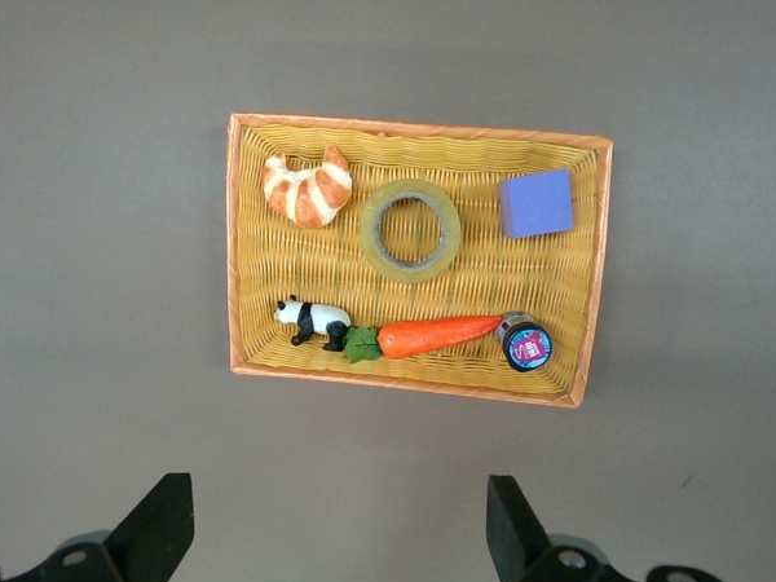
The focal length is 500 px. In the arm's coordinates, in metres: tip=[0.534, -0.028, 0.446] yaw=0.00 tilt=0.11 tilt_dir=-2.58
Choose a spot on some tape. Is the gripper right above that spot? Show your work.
Tape: pixel (423, 190)
Where the gripper would land: (396, 313)
Offset right in the picture ≈ 0.032 m
Offset up in the picture ≈ 0.138 m
Picture right, in the arm's axes = (cos(yaw), sin(yaw)) = (cos(0.00), sin(0.00)) = (1.000, 0.000)
Picture up, in the arm's axes = (-sin(yaw), cos(yaw)) = (0.000, 1.000)
Move = offset right × picture right + offset up × picture up = 0.032 × (1.000, 0.000) + 0.138 × (0.000, 1.000) = (0.032, 0.138) m
Goal = tip + move = (0.534, -0.028) + (0.032, 0.138) = (0.566, 0.110) m
Distance to move = √(0.032² + 0.138²) = 0.142 m
Lined up (within 0.02 m)? 0.142 ≥ 0.02, so no
